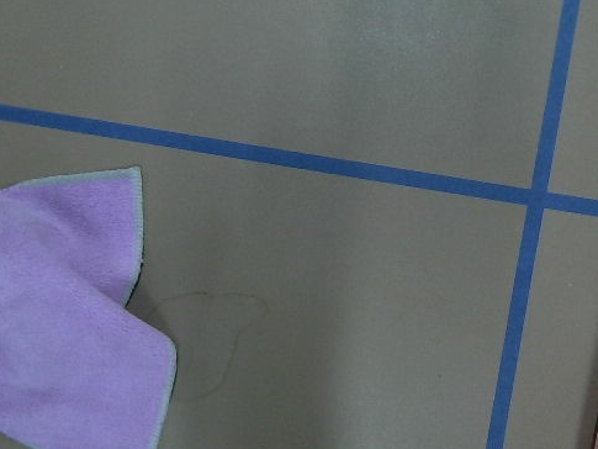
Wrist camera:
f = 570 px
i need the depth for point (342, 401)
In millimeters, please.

353 mm

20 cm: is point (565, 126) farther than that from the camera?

yes

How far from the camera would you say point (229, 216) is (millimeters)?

367 mm

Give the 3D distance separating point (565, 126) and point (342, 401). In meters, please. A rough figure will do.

0.22 m

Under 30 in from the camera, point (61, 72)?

yes

